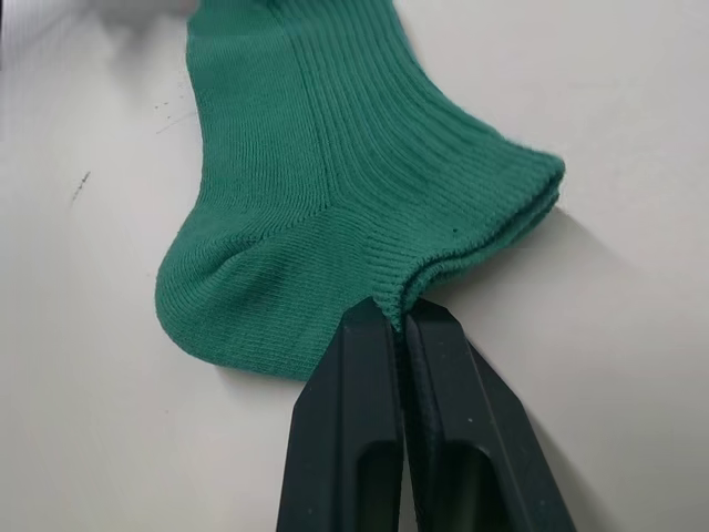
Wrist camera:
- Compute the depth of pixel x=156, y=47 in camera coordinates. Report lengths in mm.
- about 206 mm
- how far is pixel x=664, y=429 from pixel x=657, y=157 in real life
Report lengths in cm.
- about 6.5 cm
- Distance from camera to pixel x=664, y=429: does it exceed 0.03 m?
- yep
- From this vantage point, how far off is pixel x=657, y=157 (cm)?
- about 10.6 cm
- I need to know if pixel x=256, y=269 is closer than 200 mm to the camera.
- yep
